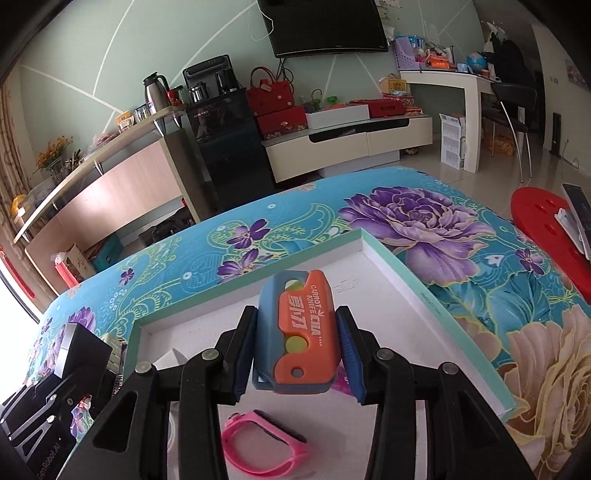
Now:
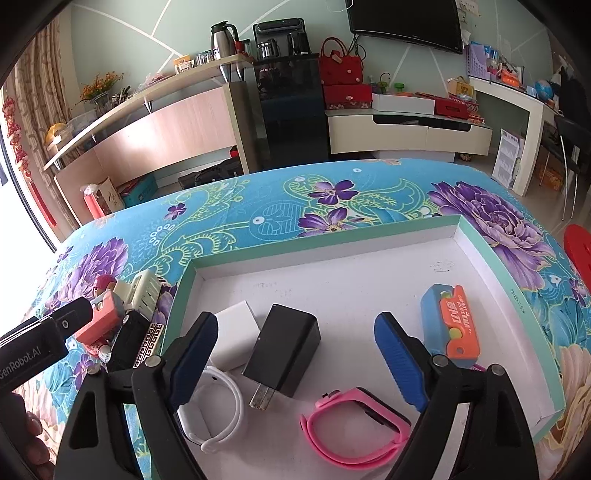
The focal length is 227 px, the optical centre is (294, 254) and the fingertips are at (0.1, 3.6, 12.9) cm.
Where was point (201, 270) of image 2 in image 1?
[145, 327]
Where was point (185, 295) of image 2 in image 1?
[134, 350]
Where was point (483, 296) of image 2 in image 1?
[395, 304]
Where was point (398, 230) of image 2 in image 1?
[302, 259]
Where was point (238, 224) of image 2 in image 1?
[172, 282]
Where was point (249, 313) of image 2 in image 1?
[175, 358]
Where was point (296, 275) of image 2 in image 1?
[215, 320]
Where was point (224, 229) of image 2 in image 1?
[162, 288]
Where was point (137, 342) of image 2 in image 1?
[108, 391]
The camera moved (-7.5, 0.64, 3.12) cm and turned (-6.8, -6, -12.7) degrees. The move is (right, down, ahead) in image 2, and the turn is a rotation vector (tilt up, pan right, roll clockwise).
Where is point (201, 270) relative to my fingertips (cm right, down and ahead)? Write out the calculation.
Match in image 1: (145, 327)
Lens distortion: too large to triangulate
Depth ≈ 21.5 cm
Right of the camera ≈ -9.4 cm
Down from the camera ≈ 1.6 cm
From the fingertips = (right, down, depth) − fingertips = (-9.4, 1.6, 21.5) − (0.1, 3.6, 12.9) = (-9.5, -2.0, 8.6) cm
Would the fingertips close on that exact spot? no
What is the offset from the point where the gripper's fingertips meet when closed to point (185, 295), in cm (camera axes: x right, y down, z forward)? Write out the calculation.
Match in image 1: (134, 350)
Lens distortion: too large to triangulate
Depth ≈ 18.9 cm
Right of the camera ≈ -10.0 cm
Down from the camera ≈ 3.8 cm
From the fingertips = (right, down, depth) − fingertips = (-10.0, 3.8, 18.9) − (0.1, 3.6, 12.9) = (-10.1, 0.2, 6.0) cm
Would the fingertips close on that exact spot? no
